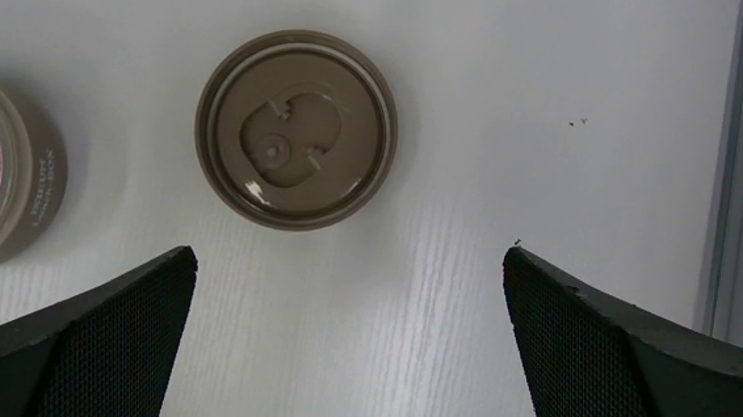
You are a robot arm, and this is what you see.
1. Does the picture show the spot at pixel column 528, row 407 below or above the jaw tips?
below
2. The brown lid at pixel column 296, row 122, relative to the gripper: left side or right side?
left
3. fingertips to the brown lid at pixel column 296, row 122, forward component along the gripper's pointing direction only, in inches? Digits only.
5.9
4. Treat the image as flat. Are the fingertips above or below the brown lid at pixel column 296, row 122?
below
